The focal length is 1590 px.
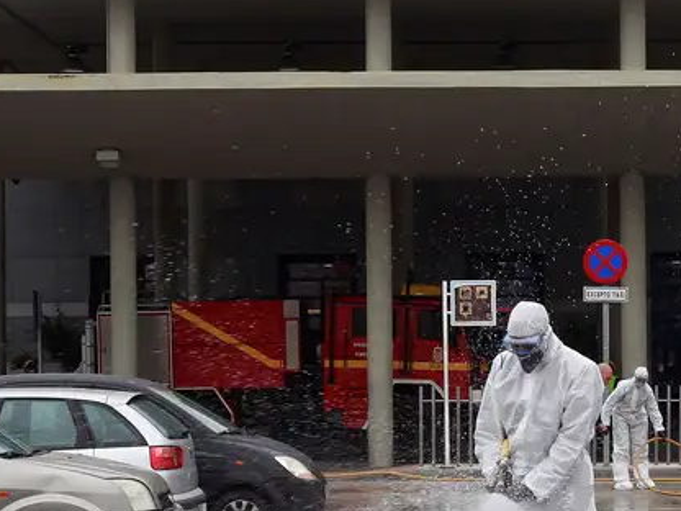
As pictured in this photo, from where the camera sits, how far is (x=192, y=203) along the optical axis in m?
30.6

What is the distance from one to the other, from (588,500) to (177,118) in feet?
51.9

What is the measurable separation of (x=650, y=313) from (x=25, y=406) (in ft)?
78.4

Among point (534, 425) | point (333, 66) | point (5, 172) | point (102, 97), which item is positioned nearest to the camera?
point (534, 425)

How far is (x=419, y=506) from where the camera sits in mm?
18106

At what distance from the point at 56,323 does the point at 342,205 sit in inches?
264

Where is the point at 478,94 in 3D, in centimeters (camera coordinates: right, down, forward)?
(188, -220, 2166)

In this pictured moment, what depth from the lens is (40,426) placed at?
13.3 metres

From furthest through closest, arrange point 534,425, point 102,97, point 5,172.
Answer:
point 5,172 → point 102,97 → point 534,425

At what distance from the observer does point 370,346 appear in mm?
24570

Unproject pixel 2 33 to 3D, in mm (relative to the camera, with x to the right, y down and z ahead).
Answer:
(-6240, -4109, 30056)

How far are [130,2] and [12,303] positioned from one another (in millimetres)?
12456

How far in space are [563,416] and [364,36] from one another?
23380 mm

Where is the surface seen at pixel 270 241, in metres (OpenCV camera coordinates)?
(-1.53, -0.31, 35.40)

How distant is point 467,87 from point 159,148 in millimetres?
5193

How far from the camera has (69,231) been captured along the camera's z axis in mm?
36136

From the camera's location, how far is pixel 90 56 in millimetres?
32233

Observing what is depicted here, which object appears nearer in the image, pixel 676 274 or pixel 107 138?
pixel 107 138

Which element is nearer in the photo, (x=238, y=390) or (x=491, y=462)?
(x=491, y=462)

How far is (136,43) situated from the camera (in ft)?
96.5

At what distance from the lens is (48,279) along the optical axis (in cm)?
3605

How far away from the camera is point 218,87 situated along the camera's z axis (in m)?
21.5

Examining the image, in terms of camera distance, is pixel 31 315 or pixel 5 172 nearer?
pixel 5 172
